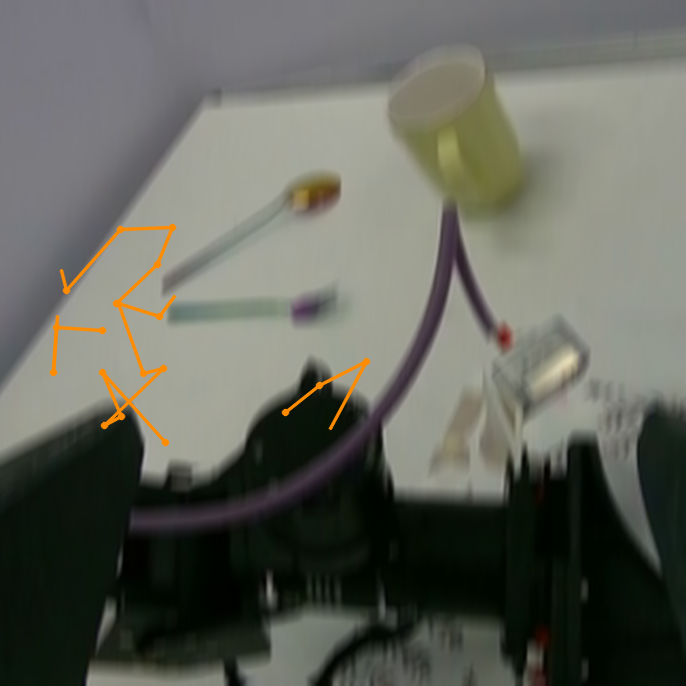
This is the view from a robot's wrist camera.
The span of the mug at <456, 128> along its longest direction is 13 cm.
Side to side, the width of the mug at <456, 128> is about 8 cm.
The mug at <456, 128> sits 59 cm from the camera.
